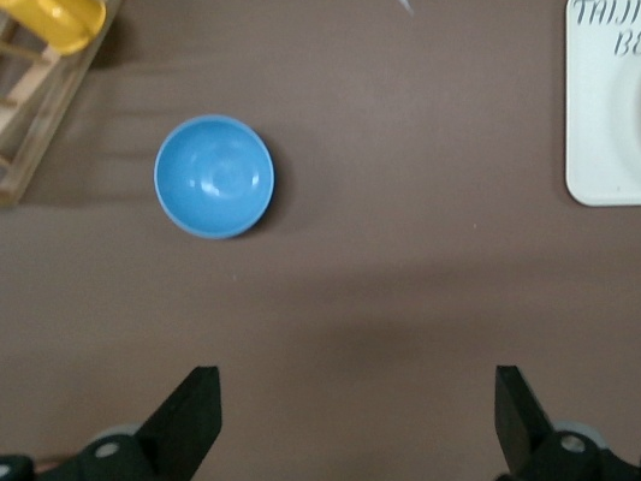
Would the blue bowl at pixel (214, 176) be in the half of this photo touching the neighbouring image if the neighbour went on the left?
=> Yes.
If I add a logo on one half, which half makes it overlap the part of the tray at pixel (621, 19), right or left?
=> Right.
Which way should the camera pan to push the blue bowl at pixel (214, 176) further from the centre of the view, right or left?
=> Right.
